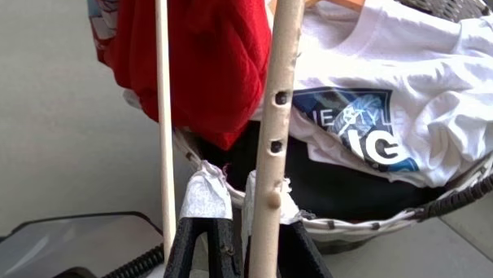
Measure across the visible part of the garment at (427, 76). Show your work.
Physical size: about 18.0 cm
Opposite edges: (406, 181), (439, 19)
Apparent size = sqrt((439 - 406)^2 + (181 - 19)^2) = 165 px
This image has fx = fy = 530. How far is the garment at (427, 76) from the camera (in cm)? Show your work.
Distance from the camera = focal length * physical size / apparent size = 530 * 18.0 / 165 = 57.8 cm
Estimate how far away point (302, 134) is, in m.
0.572
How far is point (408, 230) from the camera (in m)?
0.851
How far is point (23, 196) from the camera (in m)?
0.925
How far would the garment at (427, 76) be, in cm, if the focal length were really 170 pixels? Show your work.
Distance from the camera = focal length * physical size / apparent size = 170 * 18.0 / 165 = 18.5 cm
